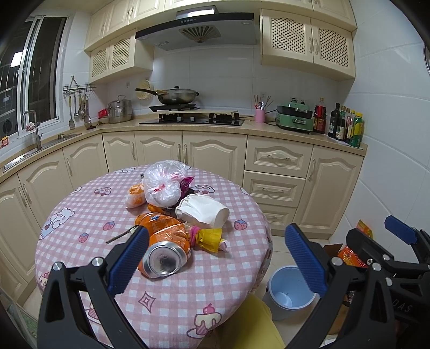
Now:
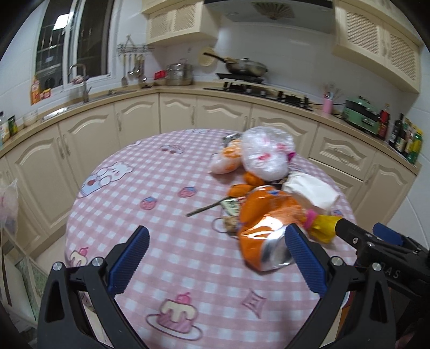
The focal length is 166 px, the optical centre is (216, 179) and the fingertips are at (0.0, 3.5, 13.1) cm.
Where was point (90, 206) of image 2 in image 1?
[48, 245]
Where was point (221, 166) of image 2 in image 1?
[130, 202]
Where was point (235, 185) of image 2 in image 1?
[139, 215]
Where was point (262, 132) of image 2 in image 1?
[160, 167]
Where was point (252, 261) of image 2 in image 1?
[142, 271]
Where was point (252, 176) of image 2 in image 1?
[151, 206]
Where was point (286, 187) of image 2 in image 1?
[178, 210]
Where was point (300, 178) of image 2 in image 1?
[191, 200]
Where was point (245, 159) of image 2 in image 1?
[146, 193]
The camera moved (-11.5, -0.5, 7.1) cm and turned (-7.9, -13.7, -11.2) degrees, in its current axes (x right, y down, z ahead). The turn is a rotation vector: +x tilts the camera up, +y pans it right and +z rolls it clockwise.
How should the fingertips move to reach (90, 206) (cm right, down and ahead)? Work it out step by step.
Same point in image 1: (48, 245)
Lens distortion: too large to triangulate
Depth by eye ≈ 21.2 cm
Right of the camera ≈ -20.7 cm
Down from the camera ≈ 4.5 cm
From the fingertips = (right, down, depth) - fingertips = (-20.7, 4.5, 21.2) - (0.0, 3.5, 13.1) = (-20.7, 1.0, 8.1) cm
Between the fingers? no
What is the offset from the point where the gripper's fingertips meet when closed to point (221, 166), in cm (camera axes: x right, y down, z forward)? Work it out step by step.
Same point in image 1: (130, 202)
Lens distortion: too large to triangulate
Depth by eye ≈ 28.8 cm
Right of the camera = (x - centre x) * depth / focal length = (221 - 216) * 28.8 / 166 = 0.9 cm
Down from the camera = (y - centre y) * depth / focal length = (166 - 179) * 28.8 / 166 = -2.3 cm
From the fingertips = (right, down, depth) - fingertips = (0.9, -2.3, 28.8) - (0.0, 3.5, 13.1) = (0.9, -5.8, 15.7) cm
Between the fingers? no
